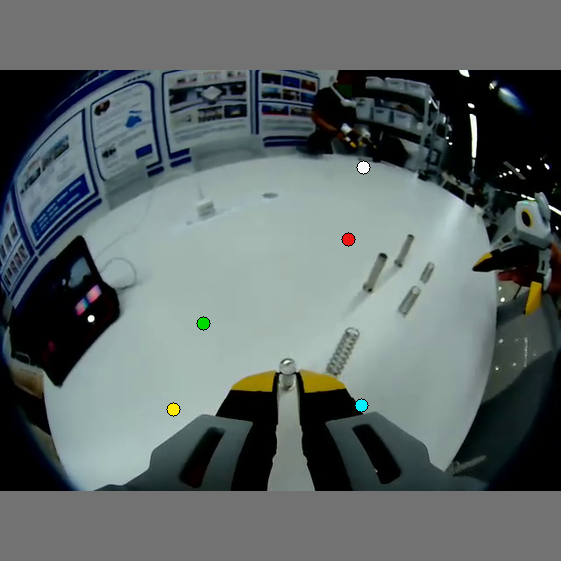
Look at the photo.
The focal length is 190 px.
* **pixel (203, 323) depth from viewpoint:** 0.20 m
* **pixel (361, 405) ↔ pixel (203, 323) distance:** 0.19 m
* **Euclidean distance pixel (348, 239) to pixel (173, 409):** 0.35 m
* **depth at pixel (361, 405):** 0.13 m
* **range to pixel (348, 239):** 0.30 m
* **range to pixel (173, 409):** 0.13 m
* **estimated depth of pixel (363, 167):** 0.82 m
